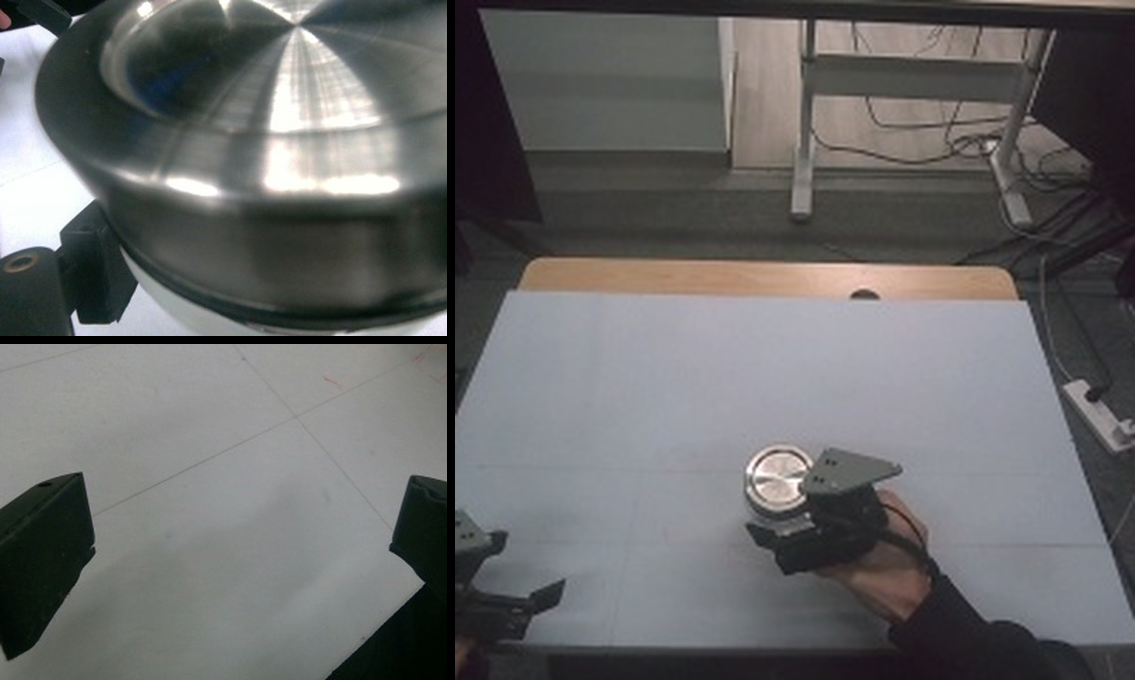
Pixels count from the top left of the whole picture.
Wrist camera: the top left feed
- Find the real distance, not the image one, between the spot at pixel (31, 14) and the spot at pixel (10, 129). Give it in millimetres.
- About 108 mm
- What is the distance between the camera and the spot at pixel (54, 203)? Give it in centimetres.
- About 21.3 cm
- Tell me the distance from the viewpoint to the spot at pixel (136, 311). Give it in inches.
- About 6.4 in
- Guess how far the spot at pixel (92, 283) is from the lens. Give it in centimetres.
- About 7.3 cm
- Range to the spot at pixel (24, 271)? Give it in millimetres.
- About 66 mm
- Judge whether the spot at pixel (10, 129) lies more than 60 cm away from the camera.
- No
